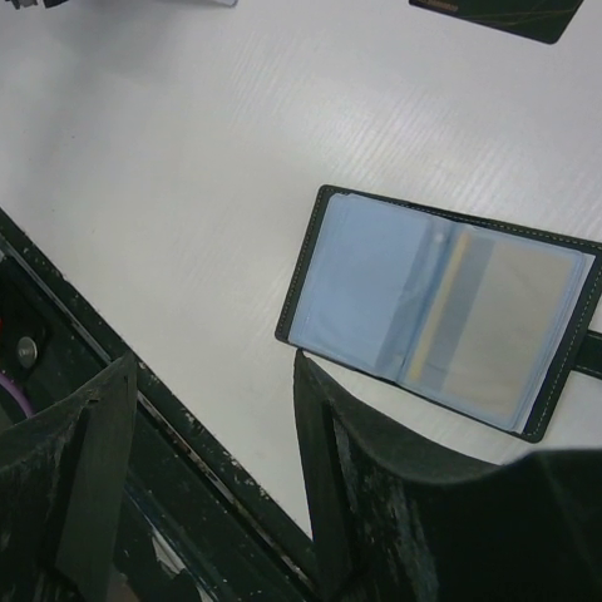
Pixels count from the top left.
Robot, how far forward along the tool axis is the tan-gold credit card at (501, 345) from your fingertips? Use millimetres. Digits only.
64
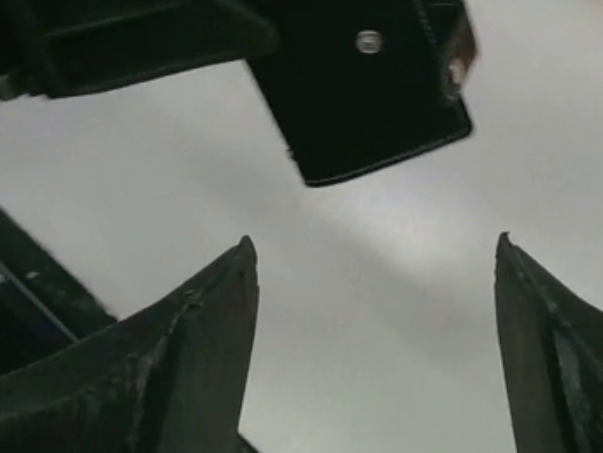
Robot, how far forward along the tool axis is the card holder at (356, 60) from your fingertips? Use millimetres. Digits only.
117
